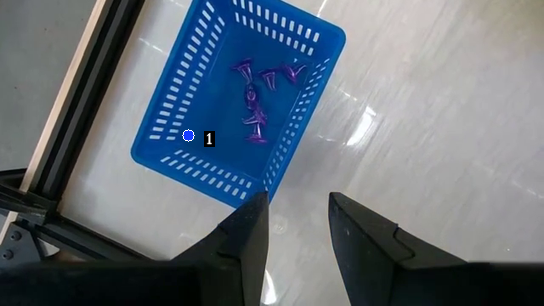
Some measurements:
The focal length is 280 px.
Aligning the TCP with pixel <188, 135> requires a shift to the left.
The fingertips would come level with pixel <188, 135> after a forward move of 15cm.
